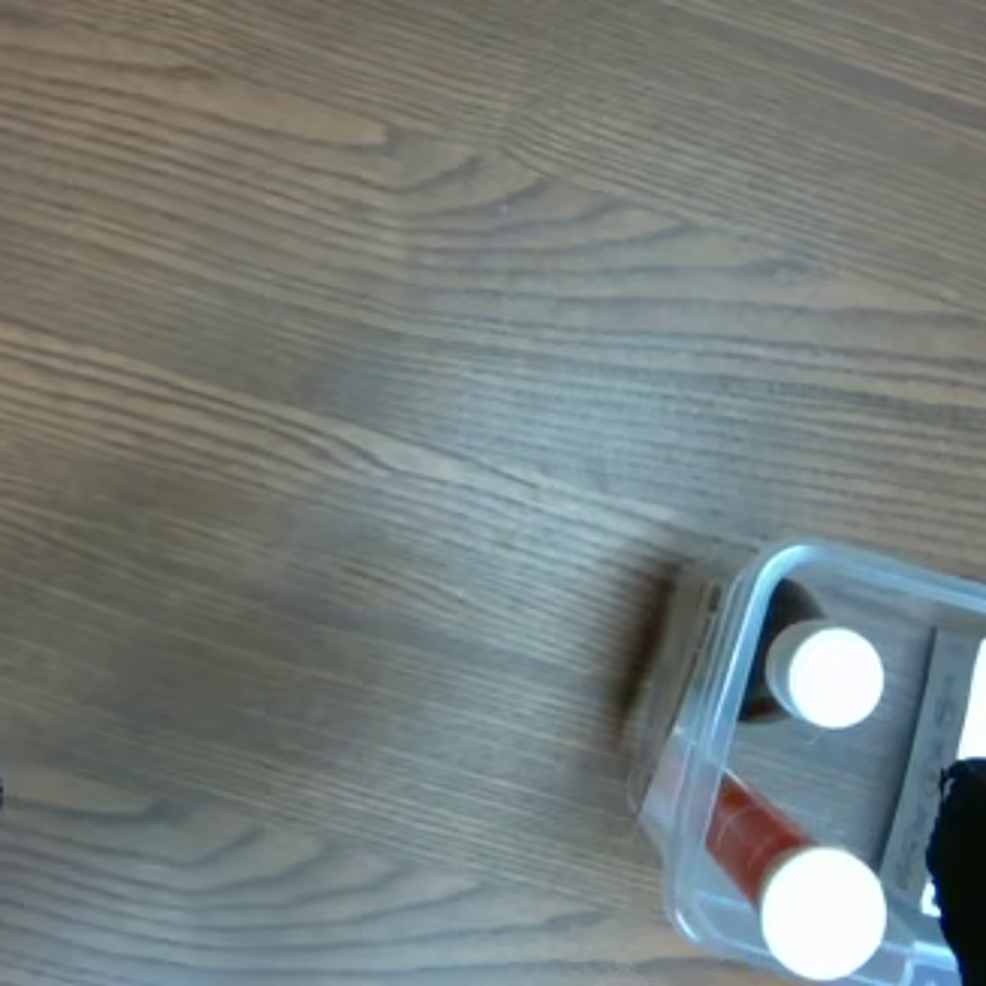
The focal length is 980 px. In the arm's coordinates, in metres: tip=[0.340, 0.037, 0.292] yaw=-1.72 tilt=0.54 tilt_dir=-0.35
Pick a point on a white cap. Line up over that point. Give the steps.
White cap: pixel (824, 906)
Going straight down, the gripper lands at: (371, 581)
Error right in the image: about 0.119 m
Error up in the image: about -0.078 m
Image right, in the arm's axes = (cos(yaw), sin(yaw)) = (cos(-1.72), sin(-1.72)) = (-0.149, -0.989)
Image up, in the arm's axes = (-sin(yaw), cos(yaw)) = (0.989, -0.149)
Move = error right * image right + error up * image up = 0.119 * (-0.149, -0.989) + (-0.078) * (0.989, -0.149) = (-0.095, -0.106) m
Goal = tip + move = (0.340, 0.037) + (-0.095, -0.106) = (0.245, -0.069) m
Length of the move = sqrt((-0.095)^2 + (-0.106)^2) = 0.142 m
Lined up before moving (within 0.02 m)? 0.142 >= 0.02, so no
